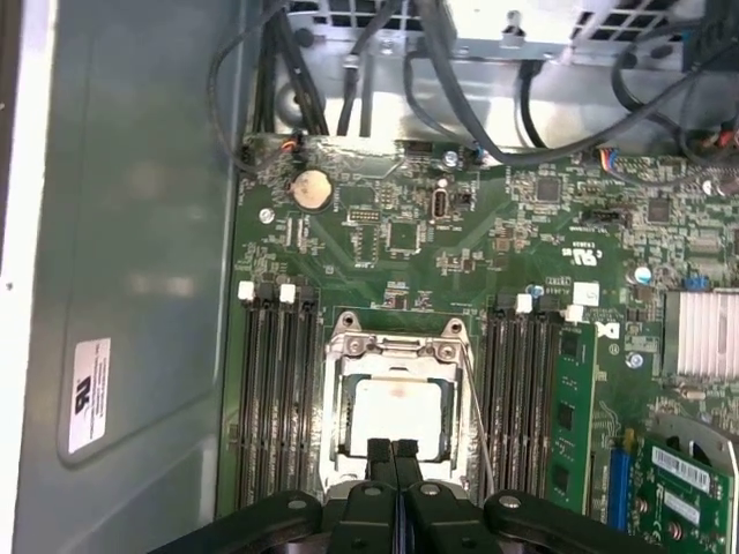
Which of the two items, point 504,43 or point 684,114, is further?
point 684,114

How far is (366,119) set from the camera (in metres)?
0.256

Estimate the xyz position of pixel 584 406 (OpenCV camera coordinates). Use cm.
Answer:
(9.8, 5.6, 20.4)

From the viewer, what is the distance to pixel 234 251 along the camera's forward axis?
0.241m

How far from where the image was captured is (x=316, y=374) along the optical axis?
23.7 cm

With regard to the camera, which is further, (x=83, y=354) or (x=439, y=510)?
(x=83, y=354)

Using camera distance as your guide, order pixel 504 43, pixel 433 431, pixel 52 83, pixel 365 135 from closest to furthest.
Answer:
pixel 52 83 < pixel 504 43 < pixel 433 431 < pixel 365 135

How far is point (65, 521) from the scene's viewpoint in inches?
4.85

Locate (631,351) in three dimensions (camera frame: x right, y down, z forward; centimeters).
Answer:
(13.6, 3.6, 23.4)

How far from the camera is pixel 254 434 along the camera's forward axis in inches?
9.32

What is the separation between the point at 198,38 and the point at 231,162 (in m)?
0.062

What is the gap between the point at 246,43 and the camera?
0.241 m

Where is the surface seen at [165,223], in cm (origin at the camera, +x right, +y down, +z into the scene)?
(-7.5, -2.2, 17.0)

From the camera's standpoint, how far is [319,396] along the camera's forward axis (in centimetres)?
23.6

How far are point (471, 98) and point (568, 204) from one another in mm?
79

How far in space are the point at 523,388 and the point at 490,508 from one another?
0.448 ft

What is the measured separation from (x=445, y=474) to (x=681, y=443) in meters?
0.105

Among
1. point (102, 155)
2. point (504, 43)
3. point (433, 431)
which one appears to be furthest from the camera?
point (433, 431)

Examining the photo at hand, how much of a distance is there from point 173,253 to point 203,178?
4.3 cm

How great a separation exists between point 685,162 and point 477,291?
0.128 m

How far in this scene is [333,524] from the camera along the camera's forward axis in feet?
0.342

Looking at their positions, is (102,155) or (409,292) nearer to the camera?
(102,155)

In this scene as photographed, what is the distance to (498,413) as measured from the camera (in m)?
0.233
